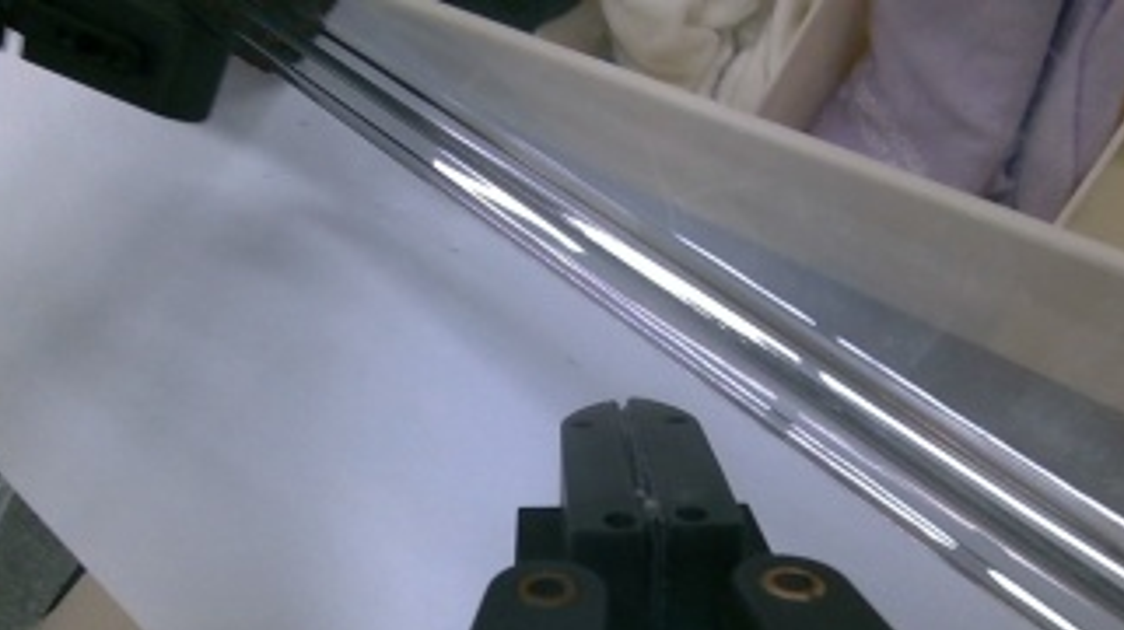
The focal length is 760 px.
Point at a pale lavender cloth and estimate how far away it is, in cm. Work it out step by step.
Position in the image: (926, 110)
Edges: (873, 44), (1028, 102)
Size in pixels = √((1028 − 873)² + (102 − 44)²) = 165 px
Real size ≈ 3.2 cm
Distance = focal length × real size / size in pixels = 760 × 3.2 / 165 = 14.7 cm
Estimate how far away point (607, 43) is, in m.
0.175
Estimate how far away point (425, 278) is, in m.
0.231
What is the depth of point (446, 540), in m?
0.213
